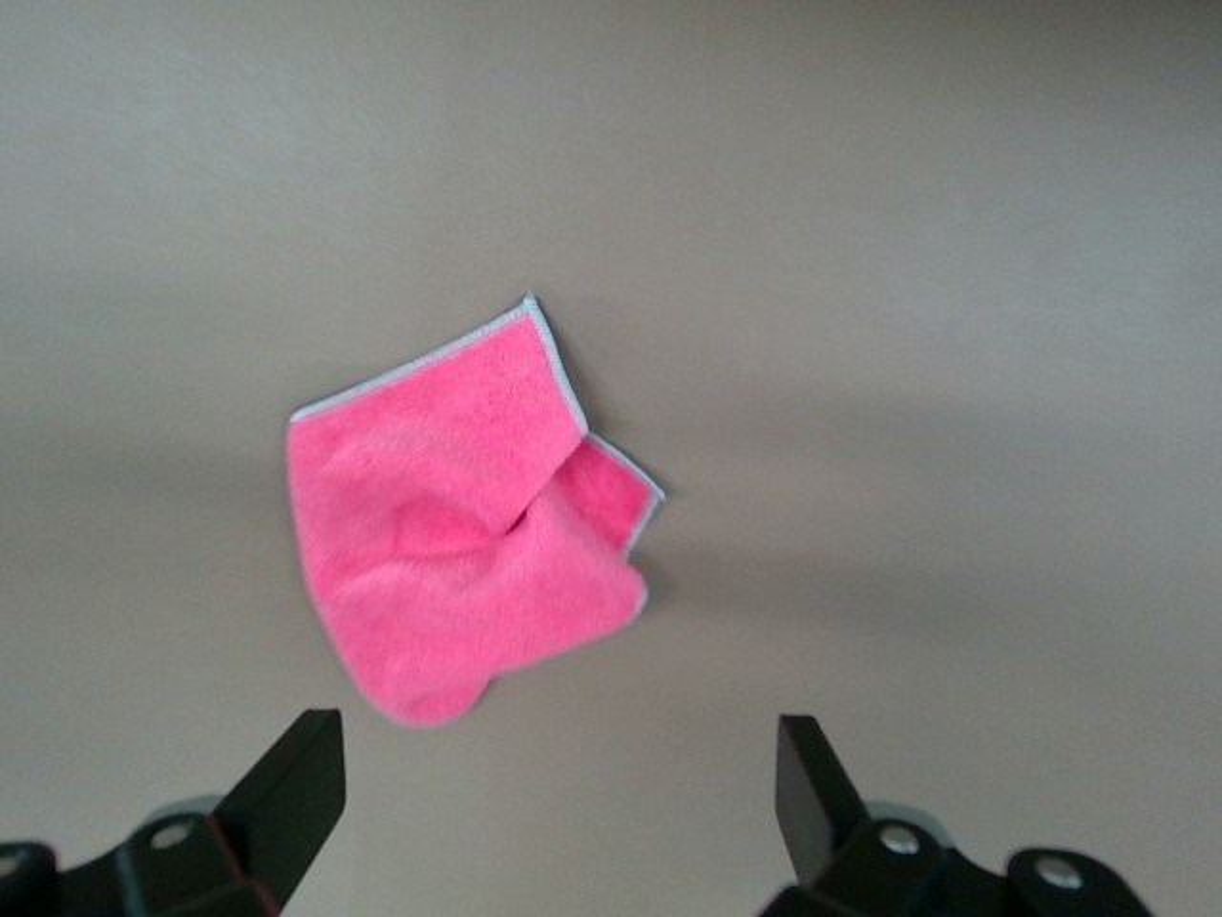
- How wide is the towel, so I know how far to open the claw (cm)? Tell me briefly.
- About 18 cm, judging by the image.
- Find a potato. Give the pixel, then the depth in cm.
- There isn't a potato in this view.
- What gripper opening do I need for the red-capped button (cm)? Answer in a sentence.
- The camera can't see the red-capped button from here.
